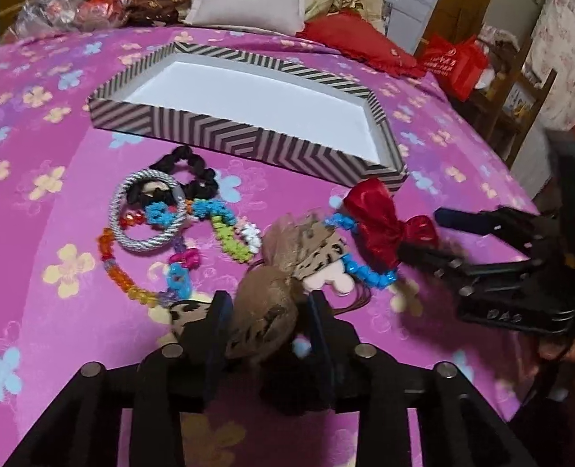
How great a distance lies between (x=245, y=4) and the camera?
666 millimetres

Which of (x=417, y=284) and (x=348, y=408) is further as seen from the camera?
(x=417, y=284)

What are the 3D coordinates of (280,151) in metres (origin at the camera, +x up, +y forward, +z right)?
(0.072, 0.237, -0.005)

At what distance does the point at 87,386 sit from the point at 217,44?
526 millimetres

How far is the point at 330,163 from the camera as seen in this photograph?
24.2cm

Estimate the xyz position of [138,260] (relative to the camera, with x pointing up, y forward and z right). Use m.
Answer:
(-0.018, 0.160, -0.096)

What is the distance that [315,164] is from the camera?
245 mm

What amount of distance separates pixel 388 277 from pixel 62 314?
22.9 cm

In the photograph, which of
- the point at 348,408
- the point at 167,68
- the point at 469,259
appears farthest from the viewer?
the point at 167,68

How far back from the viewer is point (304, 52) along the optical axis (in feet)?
1.819

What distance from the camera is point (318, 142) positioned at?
29.9 cm

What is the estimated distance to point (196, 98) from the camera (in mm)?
295

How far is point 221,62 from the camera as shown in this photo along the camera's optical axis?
361mm

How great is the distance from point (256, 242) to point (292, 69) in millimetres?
314

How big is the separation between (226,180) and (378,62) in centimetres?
68.3

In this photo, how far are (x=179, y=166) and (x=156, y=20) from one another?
2.612 feet

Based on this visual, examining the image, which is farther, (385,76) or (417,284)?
(385,76)

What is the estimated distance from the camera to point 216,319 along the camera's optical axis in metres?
0.092

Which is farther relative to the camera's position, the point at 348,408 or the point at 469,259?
the point at 469,259

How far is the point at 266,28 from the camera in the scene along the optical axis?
28.49 inches

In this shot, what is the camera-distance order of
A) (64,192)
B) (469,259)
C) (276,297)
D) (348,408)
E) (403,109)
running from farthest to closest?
1. (403,109)
2. (469,259)
3. (64,192)
4. (276,297)
5. (348,408)

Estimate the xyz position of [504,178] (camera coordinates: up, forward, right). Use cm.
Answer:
(11.8, 47.1, 48.8)

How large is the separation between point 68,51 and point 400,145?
26.34 inches
